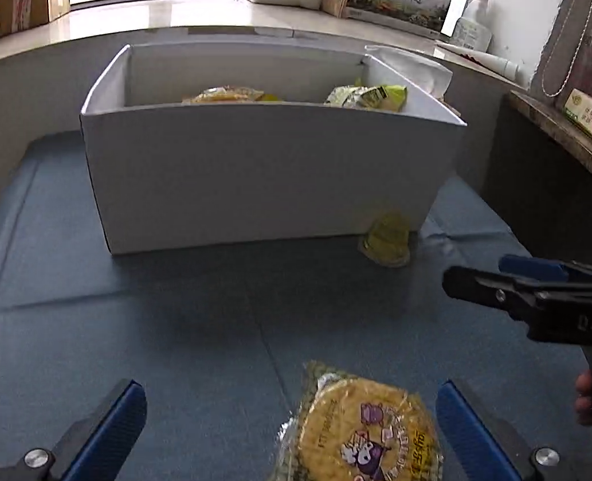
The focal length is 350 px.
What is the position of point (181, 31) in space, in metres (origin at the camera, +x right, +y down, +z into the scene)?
(-0.143, -0.272, 0.377)

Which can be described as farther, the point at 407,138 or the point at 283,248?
the point at 283,248

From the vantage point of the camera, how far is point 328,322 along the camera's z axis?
24.3 cm

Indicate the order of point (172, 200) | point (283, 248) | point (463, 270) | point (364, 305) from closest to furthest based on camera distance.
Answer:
point (463, 270) → point (172, 200) → point (364, 305) → point (283, 248)

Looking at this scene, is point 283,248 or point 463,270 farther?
point 283,248

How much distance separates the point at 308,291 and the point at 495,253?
0.226 m

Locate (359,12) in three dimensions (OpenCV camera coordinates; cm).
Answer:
(14.7, -54.0, 69.6)

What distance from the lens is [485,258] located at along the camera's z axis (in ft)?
1.087

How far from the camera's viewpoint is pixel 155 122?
7.65 inches

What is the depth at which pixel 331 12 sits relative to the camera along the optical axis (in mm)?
683

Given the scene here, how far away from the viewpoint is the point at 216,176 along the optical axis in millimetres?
235

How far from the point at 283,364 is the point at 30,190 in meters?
0.320

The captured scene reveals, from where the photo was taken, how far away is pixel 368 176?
0.887 ft

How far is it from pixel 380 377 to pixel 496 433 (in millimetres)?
153

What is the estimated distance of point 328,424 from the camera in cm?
17.0

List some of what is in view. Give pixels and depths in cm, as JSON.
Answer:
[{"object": "cracker pack", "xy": [358, 451], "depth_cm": 16.0}]

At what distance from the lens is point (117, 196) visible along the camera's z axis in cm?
22.1

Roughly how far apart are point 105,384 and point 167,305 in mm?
72
